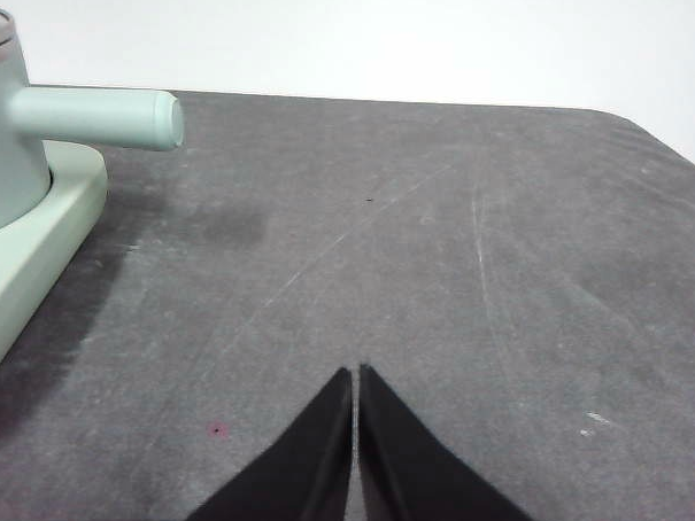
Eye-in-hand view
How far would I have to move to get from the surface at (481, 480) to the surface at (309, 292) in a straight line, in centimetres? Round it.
27 cm.
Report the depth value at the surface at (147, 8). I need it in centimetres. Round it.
62 cm.
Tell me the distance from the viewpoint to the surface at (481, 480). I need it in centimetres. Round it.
8 cm.
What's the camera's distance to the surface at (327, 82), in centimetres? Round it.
68 cm.
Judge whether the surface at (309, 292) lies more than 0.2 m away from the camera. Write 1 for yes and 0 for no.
1
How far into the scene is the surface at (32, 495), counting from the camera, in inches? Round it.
9 in.
